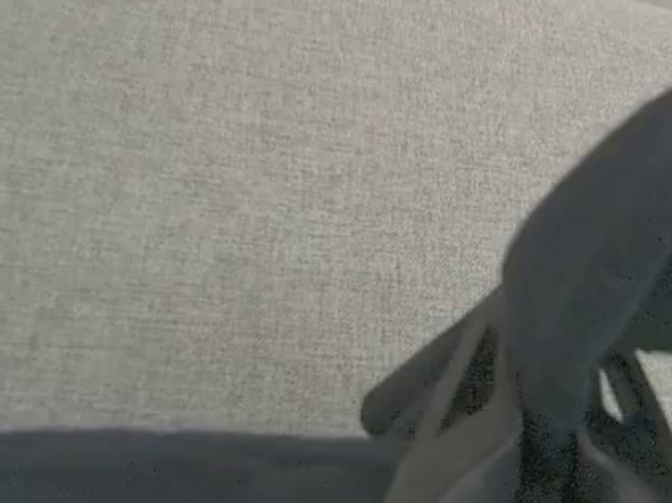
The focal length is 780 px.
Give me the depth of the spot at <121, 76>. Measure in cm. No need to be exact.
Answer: 21 cm
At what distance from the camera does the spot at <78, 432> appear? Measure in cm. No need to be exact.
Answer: 17 cm
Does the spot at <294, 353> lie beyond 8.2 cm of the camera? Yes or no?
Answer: yes
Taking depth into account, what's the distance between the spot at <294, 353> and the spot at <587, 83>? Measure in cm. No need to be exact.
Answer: 13 cm
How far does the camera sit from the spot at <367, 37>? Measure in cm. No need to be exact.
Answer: 23 cm
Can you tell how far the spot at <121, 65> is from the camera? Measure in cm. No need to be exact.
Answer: 22 cm
